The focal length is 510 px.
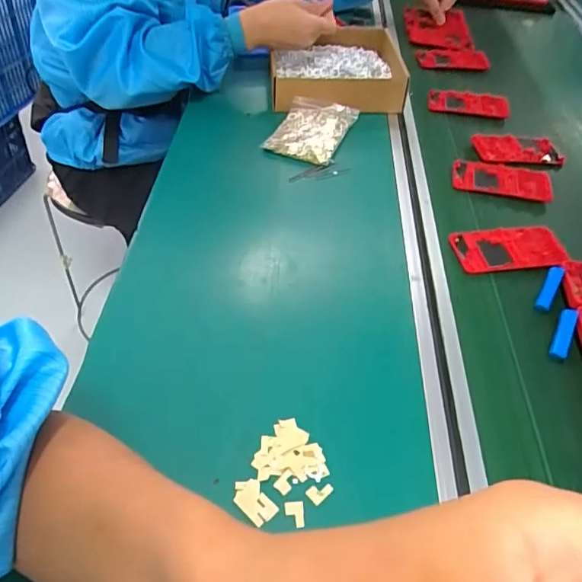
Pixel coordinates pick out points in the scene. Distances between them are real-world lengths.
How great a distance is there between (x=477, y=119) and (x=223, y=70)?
407 millimetres

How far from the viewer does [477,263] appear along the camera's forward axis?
567 mm

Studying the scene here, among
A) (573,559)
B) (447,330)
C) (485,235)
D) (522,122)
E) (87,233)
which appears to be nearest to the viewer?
(573,559)

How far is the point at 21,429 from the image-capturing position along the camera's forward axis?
25.3 cm

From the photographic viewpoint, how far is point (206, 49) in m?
0.76

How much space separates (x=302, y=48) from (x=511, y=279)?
20.48 inches

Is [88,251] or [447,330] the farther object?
[88,251]

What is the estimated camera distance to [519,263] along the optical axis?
0.57 metres

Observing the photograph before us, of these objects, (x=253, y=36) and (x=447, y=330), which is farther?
(x=253, y=36)

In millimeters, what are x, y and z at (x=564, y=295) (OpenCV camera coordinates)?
(276, 4, 517)

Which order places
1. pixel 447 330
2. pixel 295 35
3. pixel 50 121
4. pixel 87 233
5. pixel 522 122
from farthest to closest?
pixel 87 233, pixel 522 122, pixel 50 121, pixel 295 35, pixel 447 330

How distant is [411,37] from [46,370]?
1022 mm

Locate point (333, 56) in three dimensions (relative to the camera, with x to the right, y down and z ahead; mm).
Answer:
(68, -378, 828)

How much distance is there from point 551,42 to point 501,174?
793 millimetres

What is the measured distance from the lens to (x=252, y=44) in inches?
31.90

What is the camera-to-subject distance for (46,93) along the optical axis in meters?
0.91

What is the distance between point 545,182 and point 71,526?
0.66 m

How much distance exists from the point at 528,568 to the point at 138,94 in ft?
2.58

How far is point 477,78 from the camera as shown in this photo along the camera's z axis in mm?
919

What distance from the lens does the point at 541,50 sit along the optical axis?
125.0 centimetres

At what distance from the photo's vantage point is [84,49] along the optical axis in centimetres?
73.1

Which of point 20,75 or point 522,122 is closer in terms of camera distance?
point 522,122

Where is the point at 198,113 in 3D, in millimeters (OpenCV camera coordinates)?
(-138, -263, 763)
